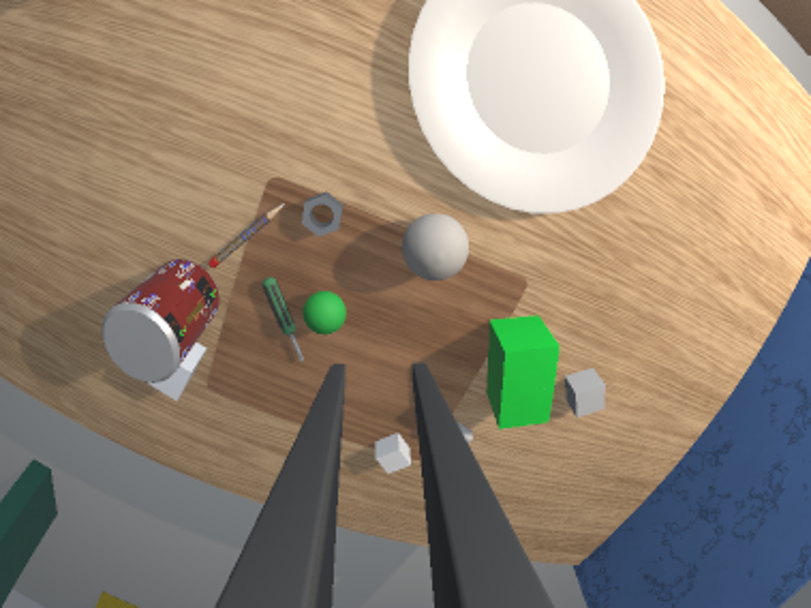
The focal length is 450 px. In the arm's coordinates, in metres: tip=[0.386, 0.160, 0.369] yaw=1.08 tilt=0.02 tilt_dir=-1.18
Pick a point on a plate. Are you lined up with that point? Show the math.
Plate: pixel (536, 78)
Going straight down, the gripper lands at: (379, 193)
Offset right in the image ≈ 0.137 m
Offset up in the image ≈ 0.104 m
Image right, in the arm's axes = (cos(yaw), sin(yaw)) = (cos(1.08), sin(1.08)) = (0.471, 0.882)
Image up, in the arm's axes = (-sin(yaw), cos(yaw)) = (-0.882, 0.471)
Move = offset right × image right + offset up × image up = 0.137 × (0.471, 0.882) + 0.104 × (-0.882, 0.471) = (-0.027, 0.170) m
Target = tip + move = (0.386, 0.160) + (-0.027, 0.170) = (0.359, 0.330) m
Distance to move = √((-0.027)² + 0.170²) = 0.172 m
Lined up (within 0.02 m)? 0.172 ≥ 0.02, so no
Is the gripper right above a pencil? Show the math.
Pencil: pixel (242, 236)
Going straight down, the gripper lands at: (379, 193)
Offset right in the image ≈ -0.124 m
Offset up in the image ≈ -0.035 m
Image right, in the arm's axes = (cos(yaw), sin(yaw)) = (cos(1.08), sin(1.08)) = (0.471, 0.882)
Image up, in the arm's axes = (-sin(yaw), cos(yaw)) = (-0.882, 0.471)
Move = offset right × image right + offset up × image up = -0.124 × (0.471, 0.882) + (-0.035) × (-0.882, 0.471) = (-0.028, -0.126) m
Target = tip + move = (0.386, 0.160) + (-0.028, -0.126) = (0.358, 0.034) m
Distance to move = √((-0.028)² + (-0.126)²) = 0.129 m
Lined up (within 0.02 m)? 0.129 ≥ 0.02, so no
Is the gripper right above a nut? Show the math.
Nut: pixel (313, 221)
Going straight down, the gripper lands at: (379, 193)
Offset right in the image ≈ -0.058 m
Offset up in the image ≈ -0.022 m
Image right, in the arm's axes = (cos(yaw), sin(yaw)) = (cos(1.08), sin(1.08)) = (0.471, 0.882)
Image up, in the arm's axes = (-sin(yaw), cos(yaw)) = (-0.882, 0.471)
Move = offset right × image right + offset up × image up = -0.058 × (0.471, 0.882) + (-0.022) × (-0.882, 0.471) = (-0.008, -0.062) m
Target = tip + move = (0.386, 0.160) + (-0.008, -0.062) = (0.378, 0.098) m
Distance to move = √((-0.008)² + (-0.062)²) = 0.063 m
Lined up (within 0.02 m)? 0.063 ≥ 0.02, so no
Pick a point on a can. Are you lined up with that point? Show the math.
Can: pixel (161, 320)
Going straight down, the gripper lands at: (379, 193)
Offset right in the image ≈ -0.168 m
Offset up in the image ≈ -0.070 m
Image right, in the arm's axes = (cos(yaw), sin(yaw)) = (cos(1.08), sin(1.08)) = (0.471, 0.882)
Image up, in the arm's axes = (-sin(yaw), cos(yaw)) = (-0.882, 0.471)
Move = offset right × image right + offset up × image up = -0.168 × (0.471, 0.882) + (-0.070) × (-0.882, 0.471) = (-0.017, -0.181) m
Target = tip + move = (0.386, 0.160) + (-0.017, -0.181) = (0.369, -0.021) m
Distance to move = √((-0.017)² + (-0.181)²) = 0.182 m
Lined up (within 0.02 m)? 0.182 ≥ 0.02, so no
